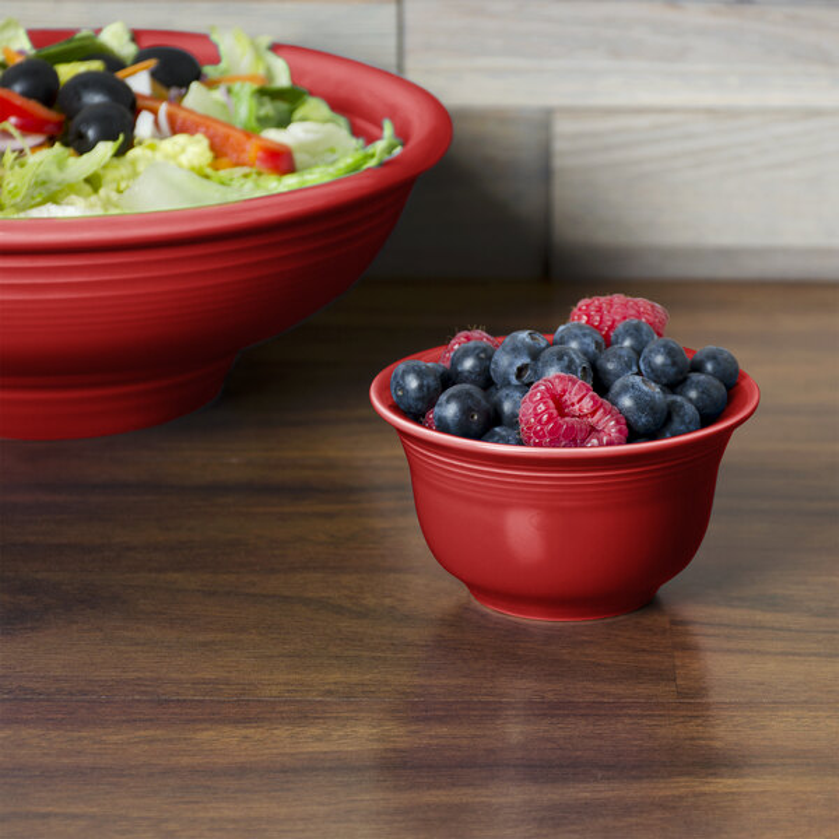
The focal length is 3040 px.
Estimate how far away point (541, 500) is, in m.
0.780
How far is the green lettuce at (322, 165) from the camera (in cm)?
92.9
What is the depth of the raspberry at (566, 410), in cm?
76.5
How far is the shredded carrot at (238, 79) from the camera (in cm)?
101.8
